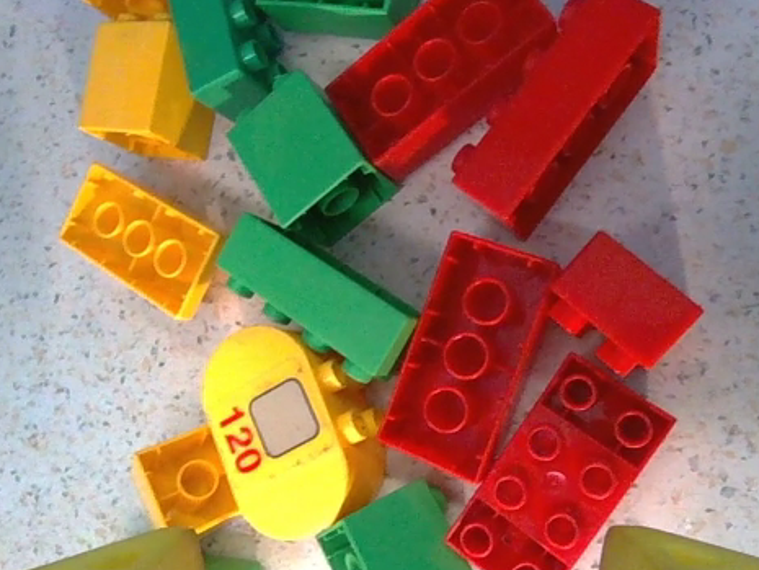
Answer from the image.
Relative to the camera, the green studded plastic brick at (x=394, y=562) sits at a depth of seventeen centimetres.
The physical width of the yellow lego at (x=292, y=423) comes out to five centimetres.
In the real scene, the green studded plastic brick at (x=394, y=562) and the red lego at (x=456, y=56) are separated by fourteen centimetres, point to point.
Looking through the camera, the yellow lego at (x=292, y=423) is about eighteen centimetres away.
